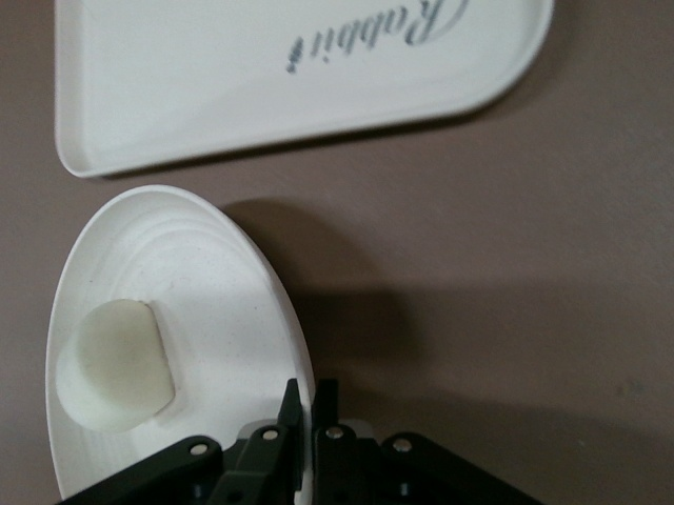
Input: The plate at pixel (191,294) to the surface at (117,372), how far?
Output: About 1.9 inches, straight-line.
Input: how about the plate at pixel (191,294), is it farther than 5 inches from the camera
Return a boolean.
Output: true
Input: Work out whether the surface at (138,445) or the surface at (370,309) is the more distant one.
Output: The surface at (138,445) is further.
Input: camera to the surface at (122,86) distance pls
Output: Roughly 10.3 inches from the viewpoint.
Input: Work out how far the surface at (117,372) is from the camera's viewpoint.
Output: It's roughly 7.4 inches from the lens.
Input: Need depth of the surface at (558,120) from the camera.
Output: 5.8 inches, roughly.
